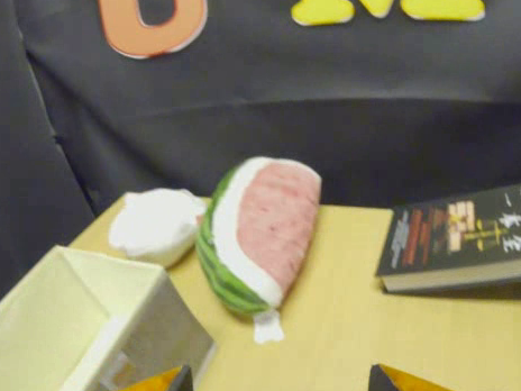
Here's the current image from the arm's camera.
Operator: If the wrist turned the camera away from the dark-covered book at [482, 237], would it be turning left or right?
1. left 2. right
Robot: 1.
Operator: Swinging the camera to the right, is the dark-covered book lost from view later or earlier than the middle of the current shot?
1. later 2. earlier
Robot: 1.
